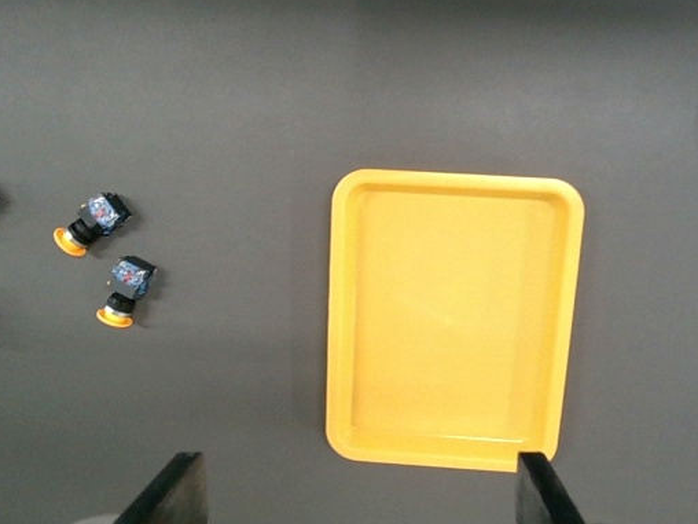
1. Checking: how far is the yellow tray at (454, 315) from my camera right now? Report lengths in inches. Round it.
24
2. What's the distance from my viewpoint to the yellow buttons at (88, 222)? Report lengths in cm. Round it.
62
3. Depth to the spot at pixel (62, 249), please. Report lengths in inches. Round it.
26
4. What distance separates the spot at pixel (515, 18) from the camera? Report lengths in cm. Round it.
56
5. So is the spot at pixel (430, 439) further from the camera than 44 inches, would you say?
no
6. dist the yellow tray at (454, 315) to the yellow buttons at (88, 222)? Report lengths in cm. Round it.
43
